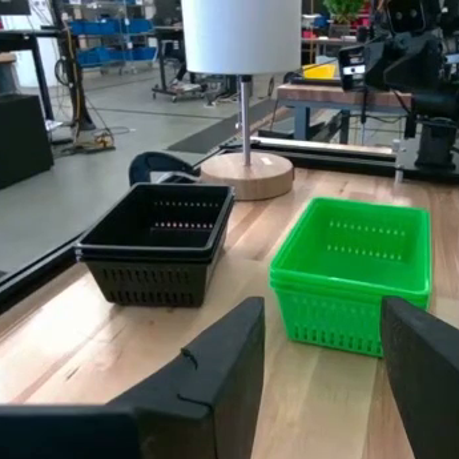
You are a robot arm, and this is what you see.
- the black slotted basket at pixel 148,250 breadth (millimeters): 122
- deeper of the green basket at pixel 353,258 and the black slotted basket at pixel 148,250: green basket
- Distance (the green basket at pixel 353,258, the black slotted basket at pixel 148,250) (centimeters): 20
